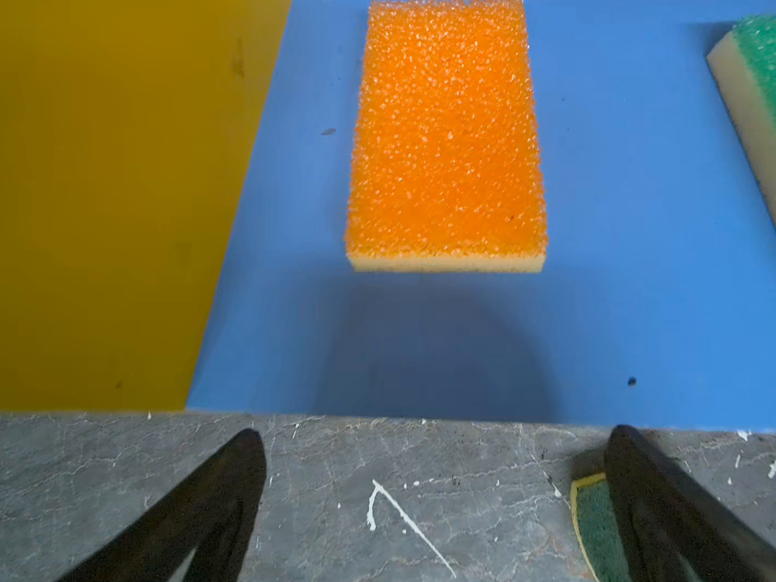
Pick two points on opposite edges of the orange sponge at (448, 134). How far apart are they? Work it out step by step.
True size: about 6.8 cm
Edge pixels: (355, 134), (536, 134)
Apparent size = 536 - 355 = 181 px
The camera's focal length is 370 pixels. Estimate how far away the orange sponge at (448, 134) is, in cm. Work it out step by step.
Distance from the camera = focal length * true size / apparent size = 370 * 6.8 / 181 = 13.9 cm
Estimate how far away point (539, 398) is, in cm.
11.9
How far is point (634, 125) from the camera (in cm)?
15.7
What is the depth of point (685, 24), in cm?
17.7
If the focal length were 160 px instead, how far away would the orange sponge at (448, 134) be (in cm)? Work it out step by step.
Distance from the camera = focal length * true size / apparent size = 160 * 6.8 / 181 = 6.0 cm
